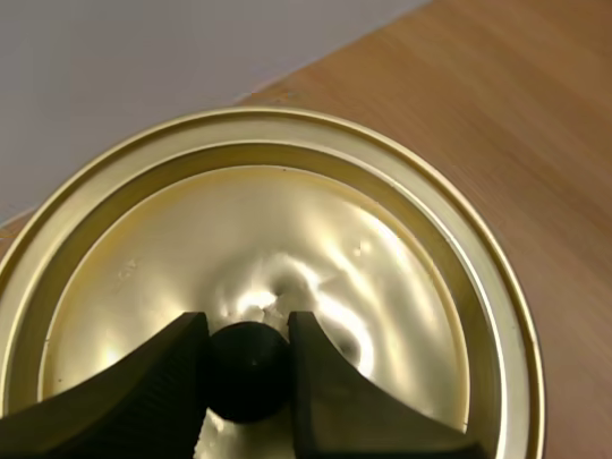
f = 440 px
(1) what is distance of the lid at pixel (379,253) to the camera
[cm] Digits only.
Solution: 15.1
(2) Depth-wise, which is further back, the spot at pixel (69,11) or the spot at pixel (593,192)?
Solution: spot at pixel (593,192)
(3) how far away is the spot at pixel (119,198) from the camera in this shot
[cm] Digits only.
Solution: 15.0
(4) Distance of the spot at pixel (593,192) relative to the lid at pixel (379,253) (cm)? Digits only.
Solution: 29.2
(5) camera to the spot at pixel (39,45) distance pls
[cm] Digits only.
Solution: 25.6
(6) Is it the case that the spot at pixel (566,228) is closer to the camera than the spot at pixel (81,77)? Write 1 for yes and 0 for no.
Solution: 0
